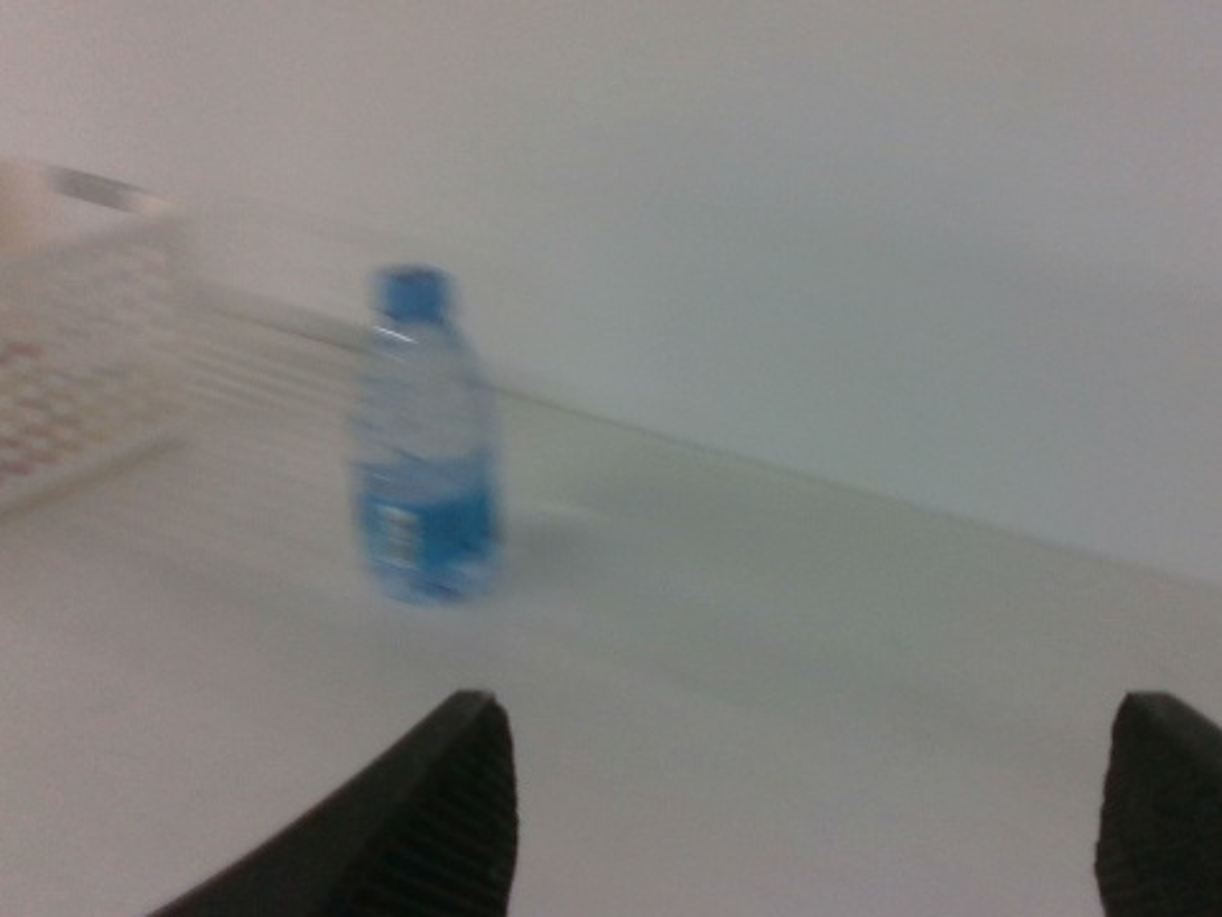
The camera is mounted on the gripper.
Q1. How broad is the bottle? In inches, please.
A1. Approximately 2.6 inches.

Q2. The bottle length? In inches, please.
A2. Approximately 6.5 inches.

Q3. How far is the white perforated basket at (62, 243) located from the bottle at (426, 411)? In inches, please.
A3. Approximately 9.2 inches.

